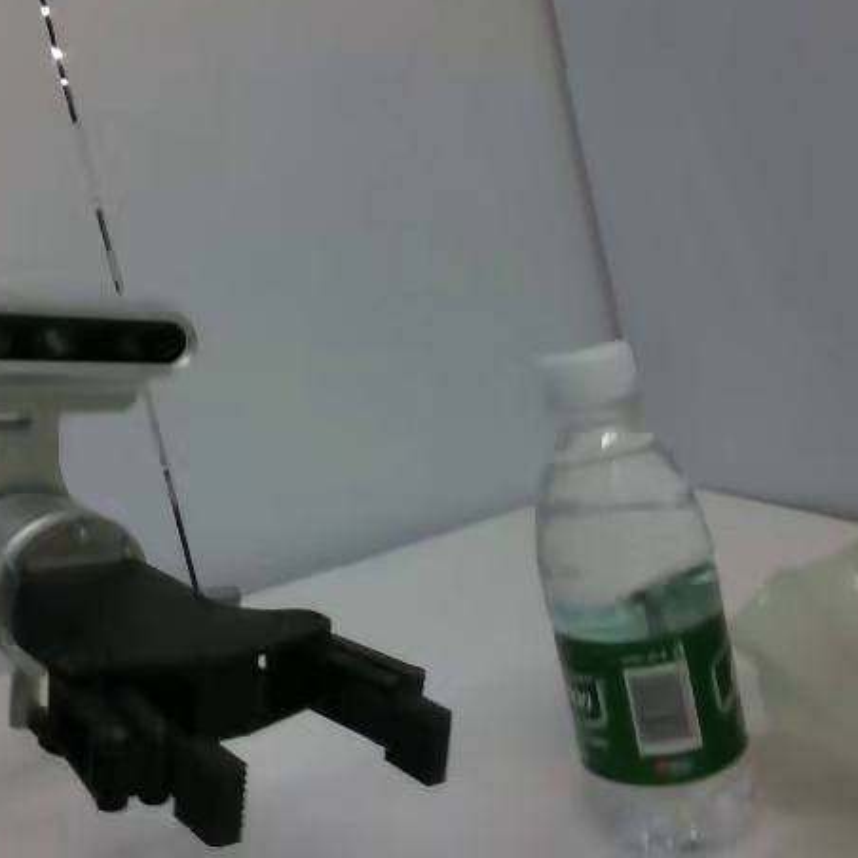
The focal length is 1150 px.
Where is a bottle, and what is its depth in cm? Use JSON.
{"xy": [621, 530], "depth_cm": 38.7}
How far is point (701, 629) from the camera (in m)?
0.387
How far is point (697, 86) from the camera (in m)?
0.724
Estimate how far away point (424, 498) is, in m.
0.869
